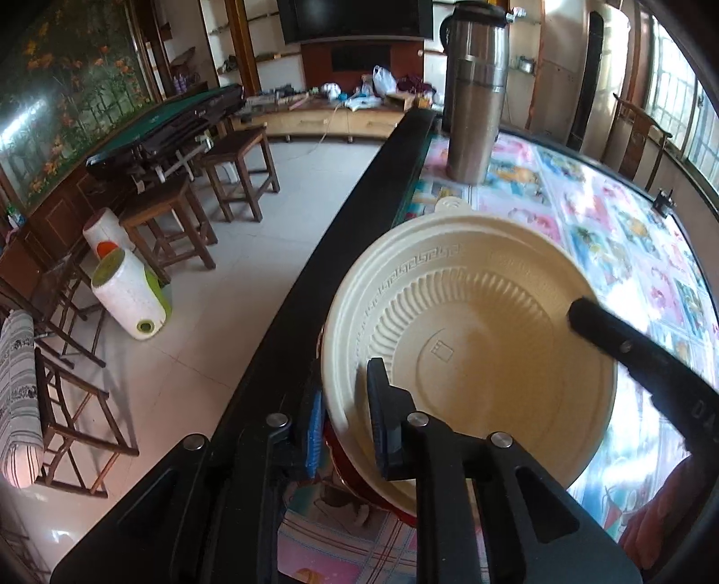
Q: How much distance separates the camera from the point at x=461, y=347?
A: 14.4 cm
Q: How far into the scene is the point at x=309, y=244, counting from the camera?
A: 137.8 cm
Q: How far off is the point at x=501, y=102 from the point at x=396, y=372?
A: 35.7 cm
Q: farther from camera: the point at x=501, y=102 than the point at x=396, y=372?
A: yes
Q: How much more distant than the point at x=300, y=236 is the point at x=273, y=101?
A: 65.2 cm
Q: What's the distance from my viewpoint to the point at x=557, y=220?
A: 30.4 cm
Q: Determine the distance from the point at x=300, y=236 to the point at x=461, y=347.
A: 135.1 cm
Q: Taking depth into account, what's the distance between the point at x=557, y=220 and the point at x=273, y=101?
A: 263.5 cm
